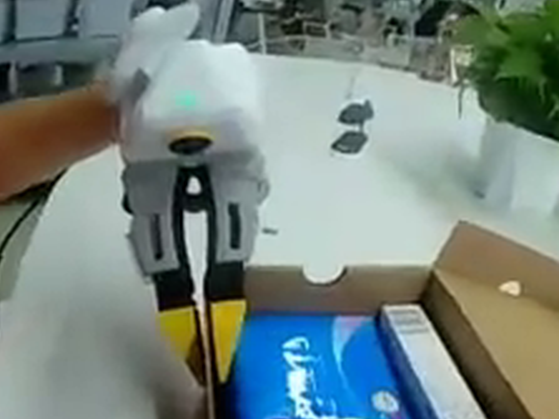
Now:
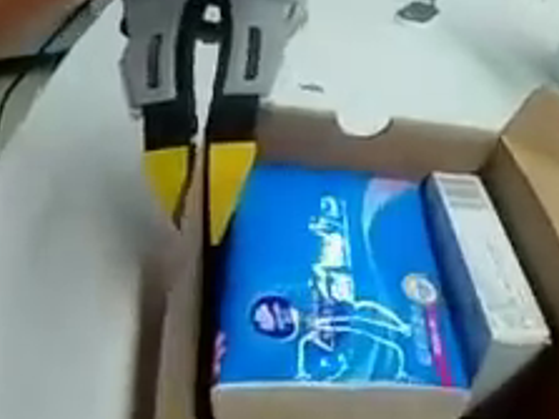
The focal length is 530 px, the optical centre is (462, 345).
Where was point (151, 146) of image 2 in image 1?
[163, 308]
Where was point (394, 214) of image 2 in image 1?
[358, 344]
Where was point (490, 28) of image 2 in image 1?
[416, 149]
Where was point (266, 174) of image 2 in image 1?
[255, 321]
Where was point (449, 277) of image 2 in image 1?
[407, 389]
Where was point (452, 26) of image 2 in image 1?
[382, 151]
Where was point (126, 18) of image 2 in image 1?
[127, 198]
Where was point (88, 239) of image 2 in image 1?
[103, 380]
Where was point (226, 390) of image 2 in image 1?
out of view
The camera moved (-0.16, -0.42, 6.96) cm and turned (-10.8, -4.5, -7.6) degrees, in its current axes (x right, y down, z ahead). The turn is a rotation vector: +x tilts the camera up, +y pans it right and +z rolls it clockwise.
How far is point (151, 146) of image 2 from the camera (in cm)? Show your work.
In image 1: (163, 308)
Lens distortion: too large to triangulate
Depth by eye ≈ 19.0 cm
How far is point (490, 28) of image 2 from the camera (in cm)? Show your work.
In image 1: (416, 149)
Lens distortion: too large to triangulate
Depth by eye ≈ 75.5 cm
